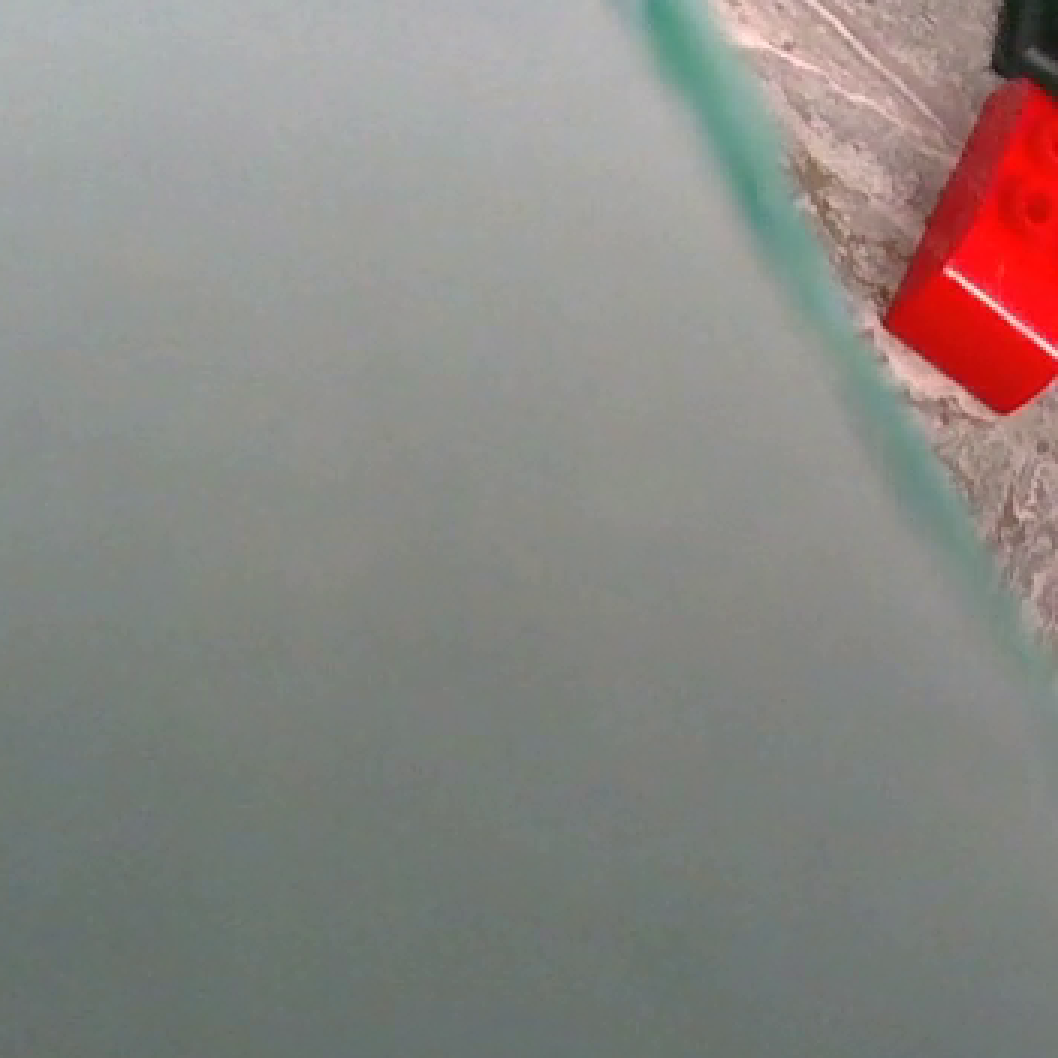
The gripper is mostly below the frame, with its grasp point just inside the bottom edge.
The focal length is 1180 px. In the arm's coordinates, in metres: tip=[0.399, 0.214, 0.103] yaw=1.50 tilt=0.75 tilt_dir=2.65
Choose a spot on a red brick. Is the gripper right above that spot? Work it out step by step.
Red brick: at (1017, 245)
Going straight down, the gripper lands at: (380, 943)
Error right in the picture: about 0.113 m
Error up in the picture: about 0.118 m
Picture right, in the arm's axes = (cos(yaw), sin(yaw)) = (cos(1.50), sin(1.50)) = (0.071, 0.997)
Picture up, in the arm's axes = (-sin(yaw), cos(yaw)) = (-0.997, 0.071)
Move = error right * picture right + error up * picture up = 0.113 * (0.071, 0.997) + 0.118 * (-0.997, 0.071) = (-0.110, 0.121) m
Target = tip + move = (0.399, 0.214) + (-0.110, 0.121) = (0.289, 0.335) m
Length of the move = sqrt((-0.110)^2 + 0.121^2) = 0.164 m
Lined up (within 0.02 m)? 0.164 >= 0.02, so no
